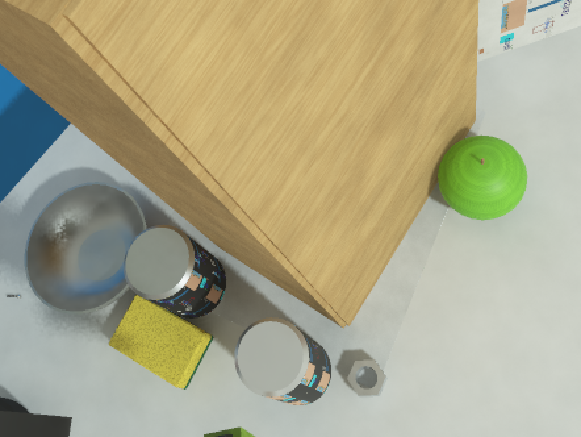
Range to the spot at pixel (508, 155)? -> 67.6 cm.
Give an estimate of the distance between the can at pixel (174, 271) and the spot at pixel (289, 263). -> Just about 21.1 cm.
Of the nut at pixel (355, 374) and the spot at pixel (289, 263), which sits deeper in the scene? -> Looks like the nut at pixel (355, 374).
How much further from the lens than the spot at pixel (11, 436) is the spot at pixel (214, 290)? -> 47.0 cm, approximately.
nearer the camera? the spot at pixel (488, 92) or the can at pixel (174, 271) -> The can at pixel (174, 271), it seems.
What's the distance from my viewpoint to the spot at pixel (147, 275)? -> Looks like 67.7 cm.
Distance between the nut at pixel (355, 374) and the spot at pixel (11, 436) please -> Around 46.8 cm, point to point.
